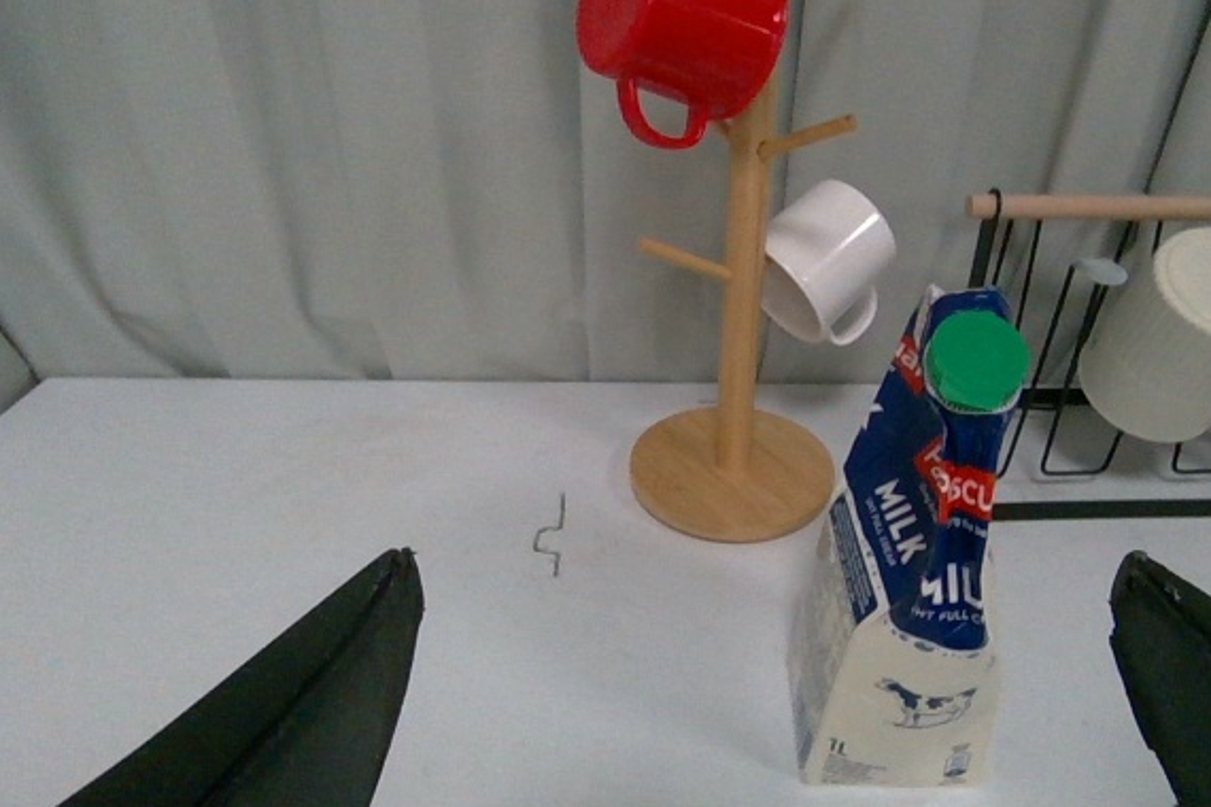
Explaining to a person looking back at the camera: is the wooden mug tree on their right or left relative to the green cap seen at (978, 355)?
Right

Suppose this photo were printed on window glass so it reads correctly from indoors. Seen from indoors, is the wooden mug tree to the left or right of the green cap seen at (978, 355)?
Left

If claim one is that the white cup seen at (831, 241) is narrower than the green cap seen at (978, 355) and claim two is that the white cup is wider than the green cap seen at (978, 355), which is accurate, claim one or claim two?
Claim two

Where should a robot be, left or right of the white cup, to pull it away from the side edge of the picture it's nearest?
Left

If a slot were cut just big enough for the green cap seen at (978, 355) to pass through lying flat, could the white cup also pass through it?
No

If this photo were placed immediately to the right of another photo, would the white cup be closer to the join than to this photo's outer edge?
No

